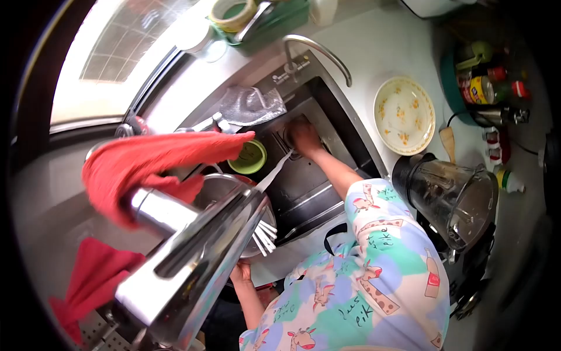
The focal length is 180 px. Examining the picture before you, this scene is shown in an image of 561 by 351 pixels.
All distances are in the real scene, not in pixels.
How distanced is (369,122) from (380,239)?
0.317 m

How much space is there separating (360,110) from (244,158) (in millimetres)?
402

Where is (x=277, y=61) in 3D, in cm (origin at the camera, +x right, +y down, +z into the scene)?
(-2.0, -29.6, 40.5)

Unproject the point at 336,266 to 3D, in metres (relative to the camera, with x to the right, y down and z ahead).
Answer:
(0.094, 0.168, 0.290)

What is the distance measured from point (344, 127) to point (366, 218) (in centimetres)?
41.8

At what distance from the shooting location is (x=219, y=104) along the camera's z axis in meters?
0.439

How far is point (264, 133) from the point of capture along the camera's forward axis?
0.675 meters

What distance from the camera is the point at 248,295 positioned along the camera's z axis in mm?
430

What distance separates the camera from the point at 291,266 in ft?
1.804

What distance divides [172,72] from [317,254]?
66.5 centimetres

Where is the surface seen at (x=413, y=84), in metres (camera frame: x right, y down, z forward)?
(0.345, -0.242, 0.345)

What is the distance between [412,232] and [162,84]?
636 mm

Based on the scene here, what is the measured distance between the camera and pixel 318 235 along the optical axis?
1.656 ft

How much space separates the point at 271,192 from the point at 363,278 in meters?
0.615

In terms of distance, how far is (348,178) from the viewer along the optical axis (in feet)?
1.240

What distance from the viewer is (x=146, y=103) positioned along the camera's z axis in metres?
0.389

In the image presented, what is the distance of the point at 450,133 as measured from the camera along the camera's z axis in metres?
0.366

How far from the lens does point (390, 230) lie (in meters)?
0.204
